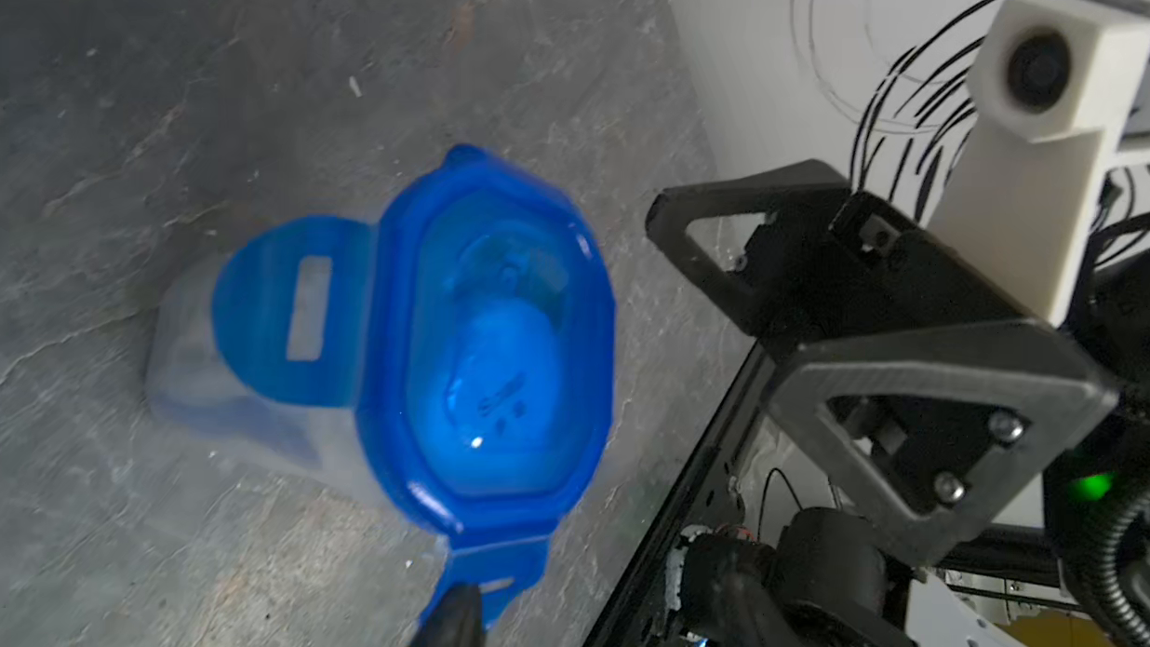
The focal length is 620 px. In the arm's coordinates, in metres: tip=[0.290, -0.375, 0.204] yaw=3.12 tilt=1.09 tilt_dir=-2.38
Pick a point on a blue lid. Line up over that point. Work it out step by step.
Blue lid: pixel (484, 415)
Going straight down, the gripper lands at: (132, 488)
Error right in the picture: about 0.016 m
Error up in the picture: about 0.024 m
Picture right, in the arm's axes = (cos(yaw), sin(yaw)) = (cos(3.12), sin(3.12)) = (-1.000, 0.022)
Picture up, in the arm's axes = (-sin(yaw), cos(yaw)) = (-0.022, -1.000)
Move = error right * picture right + error up * picture up = 0.016 * (-1.000, 0.022) + 0.024 * (-0.022, -1.000) = (-0.017, -0.024) m
Goal = tip + move = (0.290, -0.375) + (-0.017, -0.024) = (0.273, -0.399) m
Length of the move = sqrt((-0.017)^2 + (-0.024)^2) = 0.029 m
Already lined up (within 0.02 m)? 0.029 >= 0.02, so no
